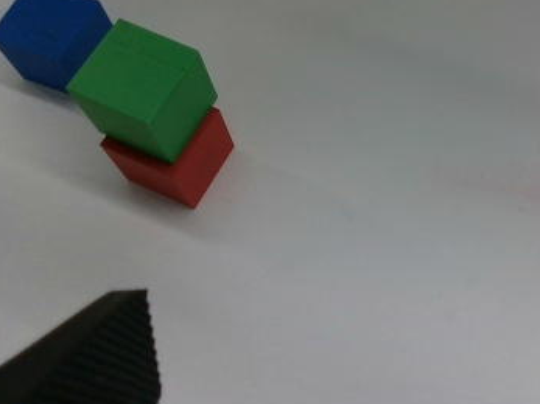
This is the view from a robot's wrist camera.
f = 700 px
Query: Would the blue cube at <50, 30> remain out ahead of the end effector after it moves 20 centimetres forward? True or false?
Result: True
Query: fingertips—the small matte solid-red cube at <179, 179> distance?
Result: ~32 centimetres
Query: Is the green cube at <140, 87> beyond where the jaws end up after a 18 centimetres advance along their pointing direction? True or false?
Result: True
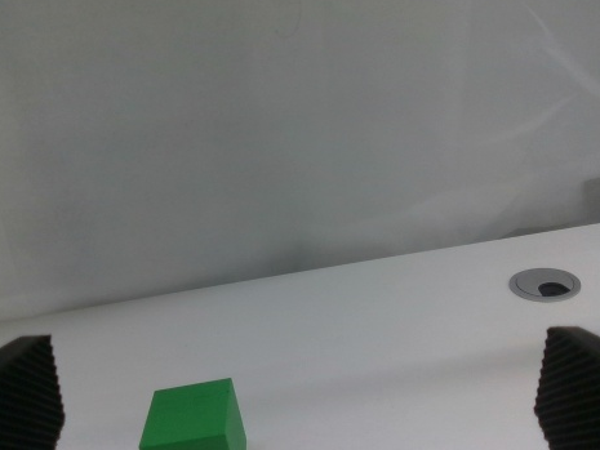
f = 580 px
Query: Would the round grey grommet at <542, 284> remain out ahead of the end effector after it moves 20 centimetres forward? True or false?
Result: True
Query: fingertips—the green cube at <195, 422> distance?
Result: ~23 centimetres
